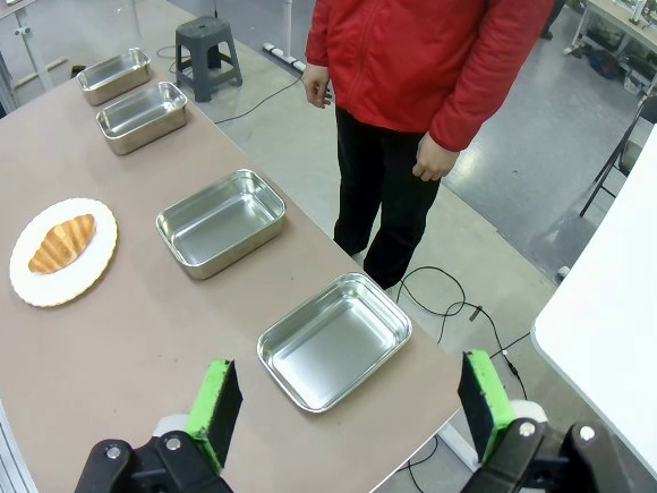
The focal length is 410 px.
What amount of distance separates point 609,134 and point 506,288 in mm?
1915

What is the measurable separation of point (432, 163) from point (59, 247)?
736mm

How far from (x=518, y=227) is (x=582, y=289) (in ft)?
4.469

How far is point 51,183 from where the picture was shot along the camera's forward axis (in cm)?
70.6

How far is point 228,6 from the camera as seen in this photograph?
3210 millimetres

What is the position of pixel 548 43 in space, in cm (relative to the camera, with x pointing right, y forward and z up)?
(222.1, 336.4, 205.6)

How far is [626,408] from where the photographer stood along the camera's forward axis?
0.519 meters

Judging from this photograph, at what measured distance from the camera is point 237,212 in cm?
67.6

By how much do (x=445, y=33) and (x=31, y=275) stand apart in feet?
2.736

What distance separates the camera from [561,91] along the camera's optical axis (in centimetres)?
279.9

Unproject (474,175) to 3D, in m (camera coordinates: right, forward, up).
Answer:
(0.786, 2.100, 0.387)

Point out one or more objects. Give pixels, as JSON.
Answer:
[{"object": "black cable", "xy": [462, 303]}, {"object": "grey stool", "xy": [207, 50]}]

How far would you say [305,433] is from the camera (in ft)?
1.602

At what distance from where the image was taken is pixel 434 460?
4.374 feet

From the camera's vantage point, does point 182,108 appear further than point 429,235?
No

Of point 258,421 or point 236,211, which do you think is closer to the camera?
point 258,421

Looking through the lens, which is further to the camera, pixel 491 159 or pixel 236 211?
pixel 491 159

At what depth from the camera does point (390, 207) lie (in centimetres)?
116.8
